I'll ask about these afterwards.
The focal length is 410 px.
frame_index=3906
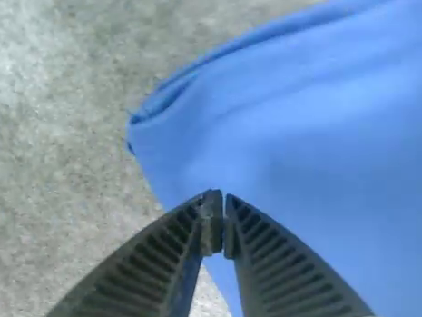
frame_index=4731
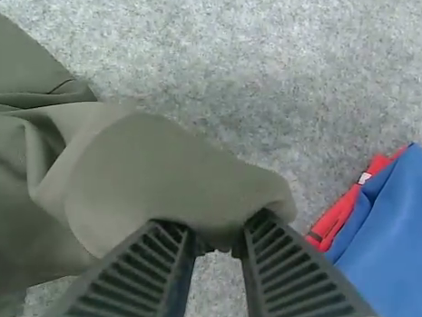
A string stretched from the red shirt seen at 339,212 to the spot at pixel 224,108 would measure 12.0 centimetres.
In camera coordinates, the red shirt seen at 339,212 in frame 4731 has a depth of 30.9 centimetres.
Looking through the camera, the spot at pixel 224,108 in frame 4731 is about 31.9 centimetres away.
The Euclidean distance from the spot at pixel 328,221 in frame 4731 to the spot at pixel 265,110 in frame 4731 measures 10.0 centimetres.
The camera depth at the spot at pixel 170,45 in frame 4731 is 31.7 centimetres.
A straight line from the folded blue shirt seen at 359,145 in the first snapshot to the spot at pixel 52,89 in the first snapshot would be 12.8 centimetres long.
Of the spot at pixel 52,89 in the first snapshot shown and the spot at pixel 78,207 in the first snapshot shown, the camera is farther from the spot at pixel 78,207 in the first snapshot shown.
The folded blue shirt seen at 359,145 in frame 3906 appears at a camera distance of 16.5 centimetres.
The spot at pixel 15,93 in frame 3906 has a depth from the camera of 17.5 centimetres.
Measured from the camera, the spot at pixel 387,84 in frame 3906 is 14.9 centimetres away.
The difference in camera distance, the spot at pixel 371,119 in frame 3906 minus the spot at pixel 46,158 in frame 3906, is -3.0 centimetres.
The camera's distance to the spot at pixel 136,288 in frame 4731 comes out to 9.3 centimetres.
